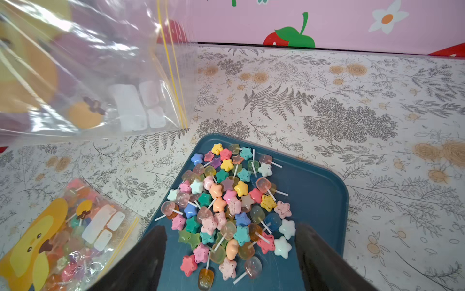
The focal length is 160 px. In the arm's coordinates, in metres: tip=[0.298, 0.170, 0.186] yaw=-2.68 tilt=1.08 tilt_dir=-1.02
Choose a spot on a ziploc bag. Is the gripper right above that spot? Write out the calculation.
Ziploc bag: at (70, 245)
Going straight down, the gripper lands at: (250, 252)
Offset right in the picture ≈ -0.305 m
Offset up in the picture ≈ 0.010 m
Picture right, in the arm's axes = (cos(yaw), sin(yaw)) = (cos(-2.68), sin(-2.68)) = (-0.895, -0.445)
Picture up, in the arm's axes = (-sin(yaw), cos(yaw)) = (0.445, -0.895)
Move = offset right · picture right + offset up · picture up = -0.305 · (-0.895, -0.445) + 0.010 · (0.445, -0.895) = (0.277, 0.127) m
Target = tip + move = (0.298, 0.170) + (0.277, 0.127) = (0.575, 0.297) m
Distance to move = √(0.277² + 0.127²) = 0.305 m
Lined up (within 0.02 m)? 0.305 ≥ 0.02, so no
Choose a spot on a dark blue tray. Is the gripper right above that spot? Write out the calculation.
Dark blue tray: at (317, 190)
Going straight down, the gripper lands at: (250, 252)
Offset right in the picture ≈ 0.112 m
Offset up in the picture ≈ 0.078 m
Picture right, in the arm's axes = (cos(yaw), sin(yaw)) = (cos(-2.68), sin(-2.68)) = (-0.895, -0.445)
Picture up, in the arm's axes = (-sin(yaw), cos(yaw)) = (0.445, -0.895)
Move = offset right · picture right + offset up · picture up = 0.112 · (-0.895, -0.445) + 0.078 · (0.445, -0.895) = (-0.066, -0.120) m
Target = tip + move = (0.298, 0.170) + (-0.066, -0.120) = (0.232, 0.050) m
Distance to move = √((-0.066)² + (-0.120)²) = 0.137 m
Lined up (within 0.02 m)? 0.137 ≥ 0.02, so no
